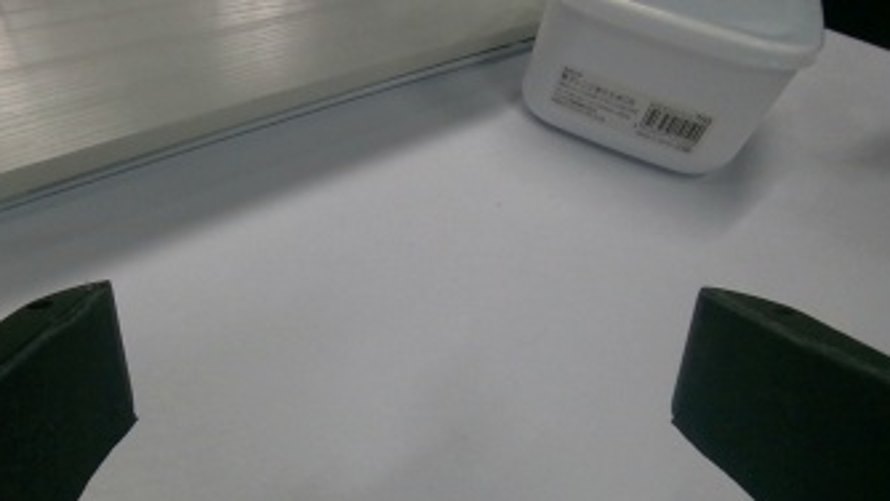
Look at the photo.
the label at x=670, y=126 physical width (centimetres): 1.9
